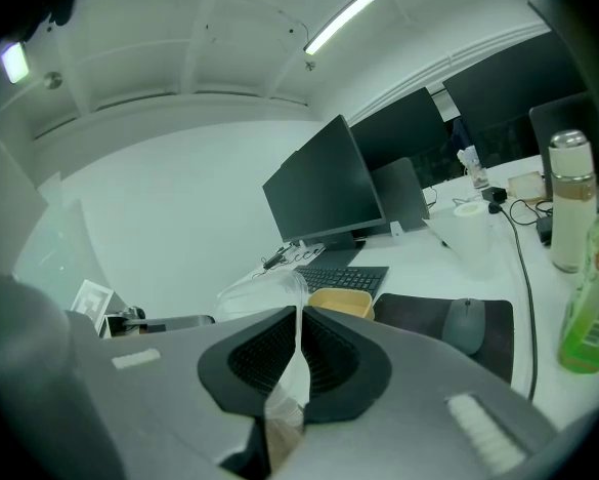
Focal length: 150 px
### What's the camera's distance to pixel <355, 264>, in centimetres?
49.5 cm

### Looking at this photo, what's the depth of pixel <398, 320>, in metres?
0.230 m

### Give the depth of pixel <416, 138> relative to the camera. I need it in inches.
16.7 in

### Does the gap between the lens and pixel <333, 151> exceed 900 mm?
no

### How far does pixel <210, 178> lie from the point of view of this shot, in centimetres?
155.4 cm

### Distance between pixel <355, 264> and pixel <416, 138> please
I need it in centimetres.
52.1 cm

